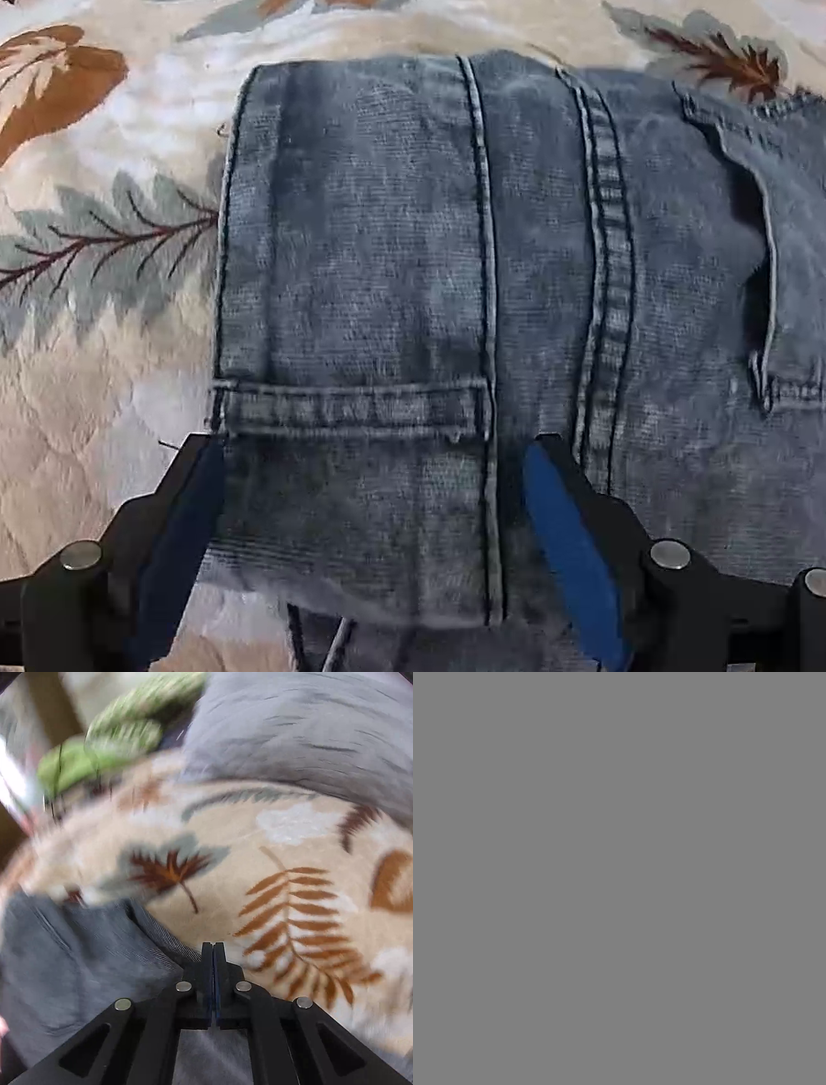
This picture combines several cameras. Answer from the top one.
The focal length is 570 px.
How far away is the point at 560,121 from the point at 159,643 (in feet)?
0.505

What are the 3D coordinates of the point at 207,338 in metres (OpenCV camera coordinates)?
(-0.061, 0.001, 0.160)

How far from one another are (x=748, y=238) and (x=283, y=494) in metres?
0.137

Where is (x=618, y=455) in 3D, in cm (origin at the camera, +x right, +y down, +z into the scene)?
(4.9, 2.9, 12.5)

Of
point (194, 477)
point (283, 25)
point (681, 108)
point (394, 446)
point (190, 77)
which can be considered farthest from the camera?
point (283, 25)

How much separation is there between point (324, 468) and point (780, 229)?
14.4cm

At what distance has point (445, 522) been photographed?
114 millimetres

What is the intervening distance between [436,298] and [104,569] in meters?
0.094

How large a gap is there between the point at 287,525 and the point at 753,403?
4.68 inches

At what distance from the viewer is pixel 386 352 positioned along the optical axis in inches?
5.12

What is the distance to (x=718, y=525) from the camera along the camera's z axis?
11.6 cm

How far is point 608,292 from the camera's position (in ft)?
0.438

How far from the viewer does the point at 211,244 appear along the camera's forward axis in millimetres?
175

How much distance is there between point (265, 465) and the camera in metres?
0.120

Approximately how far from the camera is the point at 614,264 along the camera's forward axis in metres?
0.134

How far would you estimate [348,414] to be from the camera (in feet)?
0.409

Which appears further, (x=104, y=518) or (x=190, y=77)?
(x=190, y=77)

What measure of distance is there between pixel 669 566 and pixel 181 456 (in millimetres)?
88

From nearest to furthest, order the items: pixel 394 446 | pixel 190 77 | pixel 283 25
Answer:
1. pixel 394 446
2. pixel 190 77
3. pixel 283 25

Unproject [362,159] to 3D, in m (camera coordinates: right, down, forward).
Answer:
(-0.013, -0.046, 0.142)

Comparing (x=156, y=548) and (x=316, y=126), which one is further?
(x=316, y=126)

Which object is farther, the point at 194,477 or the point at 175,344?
the point at 175,344

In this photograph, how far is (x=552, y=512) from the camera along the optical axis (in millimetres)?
99
